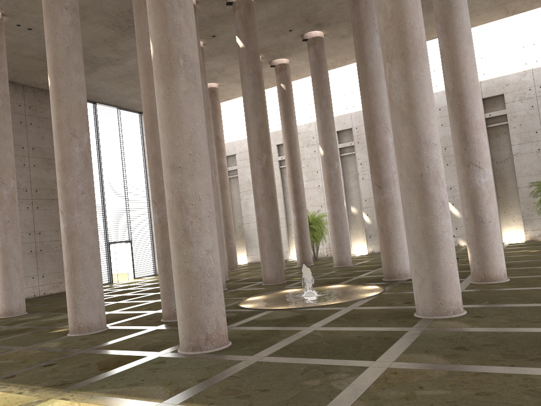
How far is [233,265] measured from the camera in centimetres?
2566

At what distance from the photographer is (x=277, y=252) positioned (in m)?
16.4

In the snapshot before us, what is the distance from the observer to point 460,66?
11.4 m

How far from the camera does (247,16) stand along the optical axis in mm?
16898

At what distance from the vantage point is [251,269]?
25.1m

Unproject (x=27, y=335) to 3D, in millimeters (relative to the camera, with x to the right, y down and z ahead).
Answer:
(-5783, 3146, 11138)

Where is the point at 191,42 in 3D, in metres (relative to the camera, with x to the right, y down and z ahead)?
(-1.33, -2.70, 7.89)

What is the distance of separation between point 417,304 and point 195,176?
4469 mm

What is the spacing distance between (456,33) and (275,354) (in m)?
9.10

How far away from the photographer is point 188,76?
776 cm

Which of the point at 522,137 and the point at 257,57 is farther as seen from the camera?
the point at 522,137

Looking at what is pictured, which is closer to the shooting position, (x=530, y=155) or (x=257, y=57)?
(x=257, y=57)

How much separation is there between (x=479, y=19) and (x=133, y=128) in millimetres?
20425

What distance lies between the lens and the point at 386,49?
334 inches

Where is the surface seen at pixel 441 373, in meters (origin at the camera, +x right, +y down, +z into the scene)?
(1.89, 1.87, 5.16)

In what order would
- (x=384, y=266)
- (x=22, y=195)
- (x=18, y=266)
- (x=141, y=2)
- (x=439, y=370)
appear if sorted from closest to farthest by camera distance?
1. (x=439, y=370)
2. (x=141, y=2)
3. (x=384, y=266)
4. (x=18, y=266)
5. (x=22, y=195)

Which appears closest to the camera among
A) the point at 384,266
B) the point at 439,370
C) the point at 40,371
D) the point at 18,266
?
the point at 439,370

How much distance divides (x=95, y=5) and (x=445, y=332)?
52.0 ft

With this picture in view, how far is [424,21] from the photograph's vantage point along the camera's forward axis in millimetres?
21237

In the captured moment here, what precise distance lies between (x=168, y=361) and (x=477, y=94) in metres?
9.37

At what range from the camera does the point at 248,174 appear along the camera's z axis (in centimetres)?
3097

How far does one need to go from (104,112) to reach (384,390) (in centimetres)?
2660

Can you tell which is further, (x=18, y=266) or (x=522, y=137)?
(x=522, y=137)
